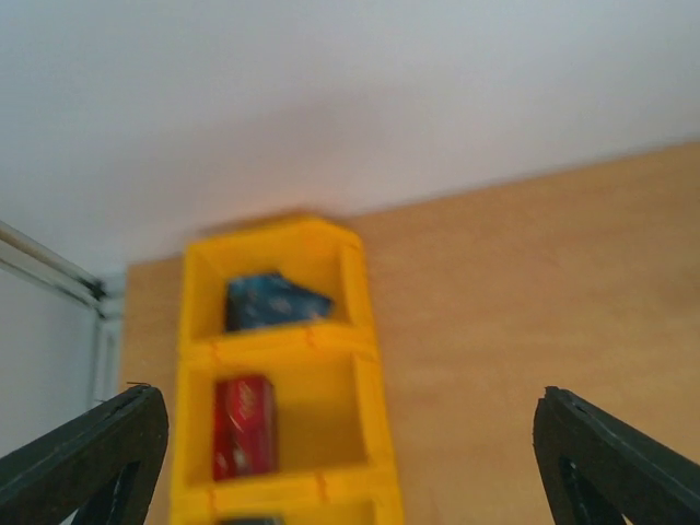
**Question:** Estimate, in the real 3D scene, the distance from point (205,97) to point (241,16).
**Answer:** roughly 7.5cm

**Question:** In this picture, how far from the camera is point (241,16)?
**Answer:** roughly 28.1cm

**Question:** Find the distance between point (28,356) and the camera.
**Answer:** roughly 44.9cm

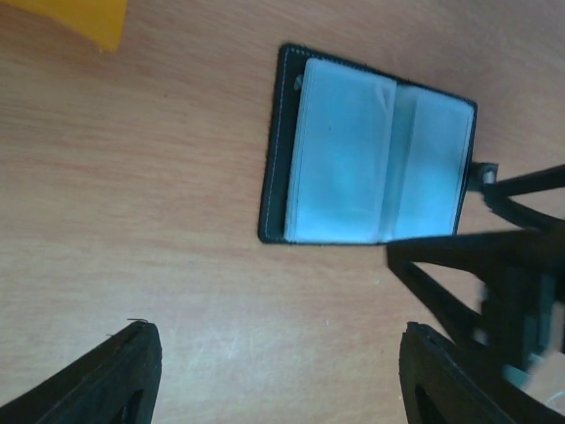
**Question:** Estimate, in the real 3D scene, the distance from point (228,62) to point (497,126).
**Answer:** roughly 21.6cm

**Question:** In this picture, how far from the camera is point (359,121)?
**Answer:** roughly 21.6cm

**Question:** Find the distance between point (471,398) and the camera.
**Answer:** roughly 6.2cm

